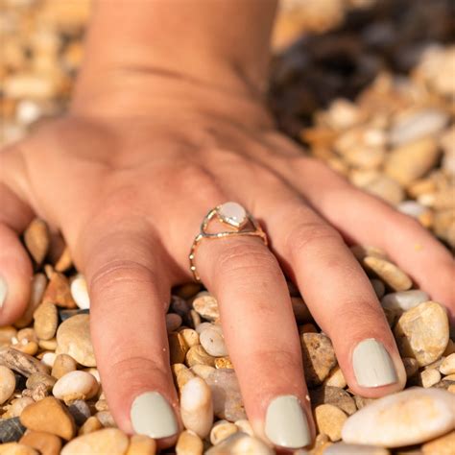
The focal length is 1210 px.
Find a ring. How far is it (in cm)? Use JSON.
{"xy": [229, 220], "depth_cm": 34.9}
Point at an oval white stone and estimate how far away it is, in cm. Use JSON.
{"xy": [404, 299], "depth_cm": 34.5}
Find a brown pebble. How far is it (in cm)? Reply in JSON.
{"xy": [317, 357], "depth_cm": 31.8}
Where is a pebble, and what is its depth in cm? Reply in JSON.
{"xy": [422, 332], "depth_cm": 32.6}
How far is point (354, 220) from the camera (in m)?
0.38
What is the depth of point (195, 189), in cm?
37.4
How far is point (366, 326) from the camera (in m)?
0.31
